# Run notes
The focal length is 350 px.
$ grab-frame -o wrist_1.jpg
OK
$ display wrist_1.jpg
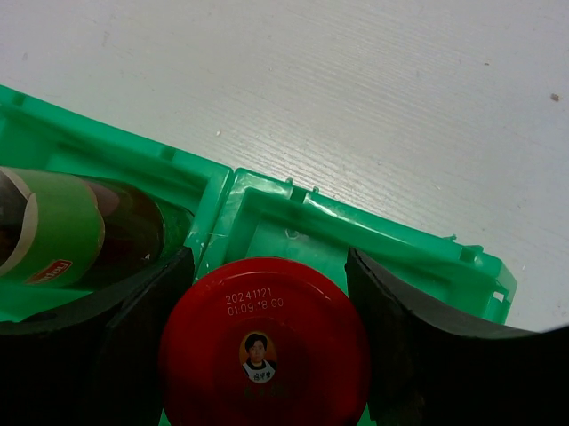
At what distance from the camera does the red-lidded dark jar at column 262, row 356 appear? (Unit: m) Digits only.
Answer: 0.093
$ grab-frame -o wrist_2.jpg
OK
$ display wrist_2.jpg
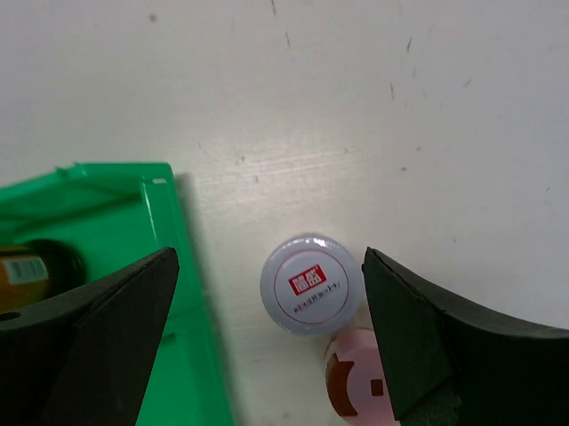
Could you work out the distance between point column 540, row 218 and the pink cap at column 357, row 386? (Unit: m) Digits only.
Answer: 0.221
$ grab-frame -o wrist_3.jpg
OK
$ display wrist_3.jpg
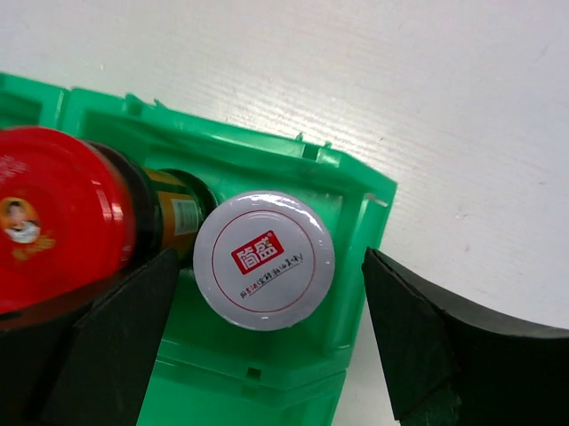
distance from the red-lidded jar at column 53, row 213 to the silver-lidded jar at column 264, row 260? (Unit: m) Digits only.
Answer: 0.078
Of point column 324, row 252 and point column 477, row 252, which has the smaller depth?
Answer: point column 324, row 252
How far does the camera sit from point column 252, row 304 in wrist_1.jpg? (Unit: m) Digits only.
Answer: 0.095
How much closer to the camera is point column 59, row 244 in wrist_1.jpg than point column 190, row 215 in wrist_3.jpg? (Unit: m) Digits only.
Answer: 0.069
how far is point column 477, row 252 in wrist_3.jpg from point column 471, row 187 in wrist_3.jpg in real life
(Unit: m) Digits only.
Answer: 0.046
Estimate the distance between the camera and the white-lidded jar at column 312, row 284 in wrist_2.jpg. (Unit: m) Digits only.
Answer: 0.207
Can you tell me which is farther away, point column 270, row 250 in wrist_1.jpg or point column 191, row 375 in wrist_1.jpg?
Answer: point column 270, row 250 in wrist_1.jpg
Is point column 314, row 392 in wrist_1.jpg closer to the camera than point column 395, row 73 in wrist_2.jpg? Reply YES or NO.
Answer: YES
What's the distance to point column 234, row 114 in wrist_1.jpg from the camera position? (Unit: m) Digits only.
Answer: 0.259
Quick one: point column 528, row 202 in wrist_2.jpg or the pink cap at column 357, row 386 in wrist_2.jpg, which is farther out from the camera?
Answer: point column 528, row 202 in wrist_2.jpg
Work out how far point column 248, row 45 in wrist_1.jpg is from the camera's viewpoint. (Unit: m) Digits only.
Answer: 0.264
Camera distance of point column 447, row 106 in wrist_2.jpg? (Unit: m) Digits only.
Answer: 0.300
